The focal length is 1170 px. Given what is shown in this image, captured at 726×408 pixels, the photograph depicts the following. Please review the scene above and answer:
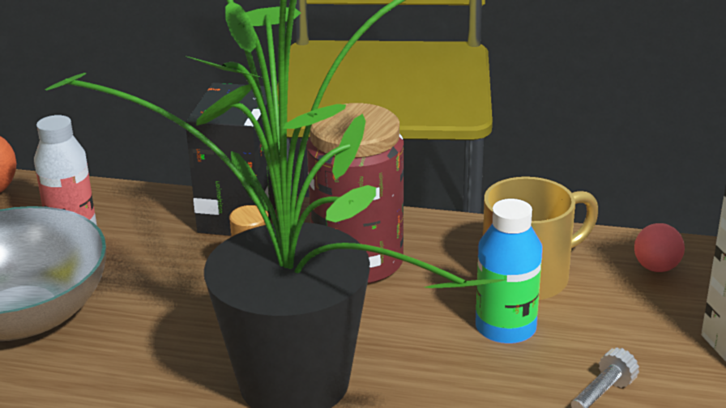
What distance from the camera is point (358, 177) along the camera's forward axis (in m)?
0.965

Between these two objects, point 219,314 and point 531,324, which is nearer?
point 219,314

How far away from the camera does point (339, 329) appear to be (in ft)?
2.745

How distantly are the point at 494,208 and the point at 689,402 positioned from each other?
0.682ft

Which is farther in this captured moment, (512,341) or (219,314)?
(512,341)

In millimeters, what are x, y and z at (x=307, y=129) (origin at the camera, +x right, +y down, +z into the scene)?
(-38, -51, 804)

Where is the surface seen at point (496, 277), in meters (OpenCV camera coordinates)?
(0.105, 0.058, 0.923)

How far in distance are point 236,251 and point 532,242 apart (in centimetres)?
23.2

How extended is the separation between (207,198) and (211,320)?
14.2cm

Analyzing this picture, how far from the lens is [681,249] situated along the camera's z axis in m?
1.016

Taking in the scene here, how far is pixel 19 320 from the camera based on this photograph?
915mm

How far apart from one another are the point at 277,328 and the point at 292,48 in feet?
5.970

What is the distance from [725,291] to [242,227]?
1.297 feet

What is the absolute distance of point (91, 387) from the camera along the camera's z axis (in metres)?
0.915

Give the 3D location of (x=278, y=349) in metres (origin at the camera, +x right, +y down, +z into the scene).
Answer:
(-0.060, 0.103, 0.829)

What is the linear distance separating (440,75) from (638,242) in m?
1.454

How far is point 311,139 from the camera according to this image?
98.1cm

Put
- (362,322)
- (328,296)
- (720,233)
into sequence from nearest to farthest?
(328,296), (720,233), (362,322)

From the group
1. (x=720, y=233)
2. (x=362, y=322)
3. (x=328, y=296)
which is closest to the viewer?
(x=328, y=296)

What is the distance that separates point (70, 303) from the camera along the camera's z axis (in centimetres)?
93.8

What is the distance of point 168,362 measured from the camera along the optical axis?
94.0 cm

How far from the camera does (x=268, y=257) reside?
0.869 m
